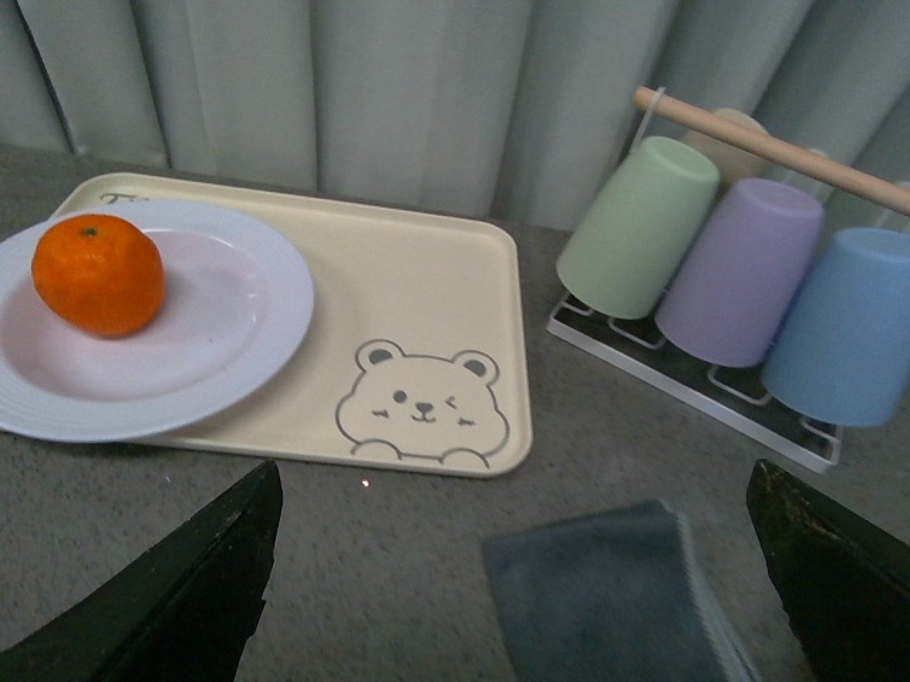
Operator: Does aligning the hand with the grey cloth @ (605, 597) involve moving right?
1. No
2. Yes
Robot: 2
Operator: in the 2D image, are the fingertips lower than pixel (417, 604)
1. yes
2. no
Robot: 2
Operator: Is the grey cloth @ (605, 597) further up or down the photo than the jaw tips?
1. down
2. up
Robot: 1
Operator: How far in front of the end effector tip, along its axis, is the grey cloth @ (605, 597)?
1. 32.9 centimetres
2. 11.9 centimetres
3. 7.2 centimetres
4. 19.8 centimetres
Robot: 2
